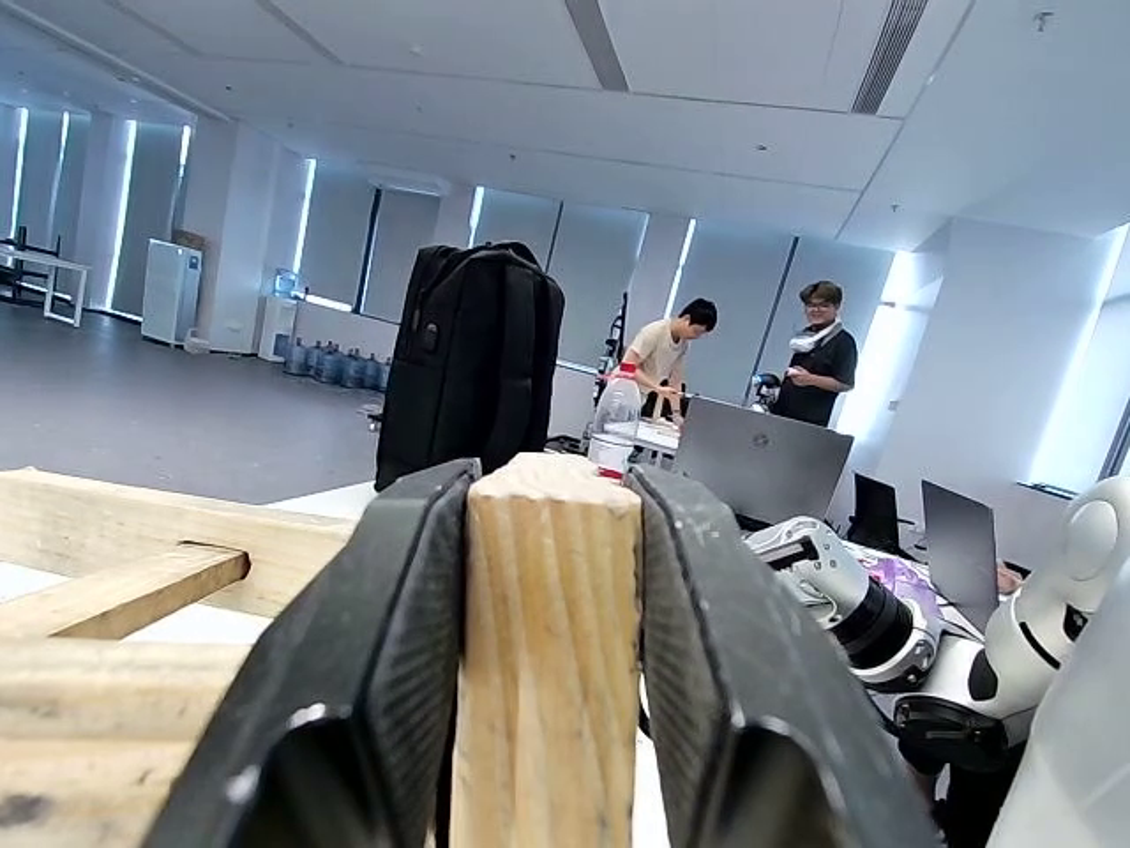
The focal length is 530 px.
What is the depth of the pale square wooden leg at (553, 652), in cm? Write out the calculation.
Actual size ≈ 2.7 cm
Opposite edges: (463, 648), (635, 656)
Apparent size = √((635 − 463)² + (656 − 648)²) = 172 px
Distance from the camera = focal length × actual size ÷ apparent size = 530 × 2.7 ÷ 172 = 8.3 cm
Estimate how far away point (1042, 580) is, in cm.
32.6
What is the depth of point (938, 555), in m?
1.03
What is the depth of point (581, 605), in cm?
8.0
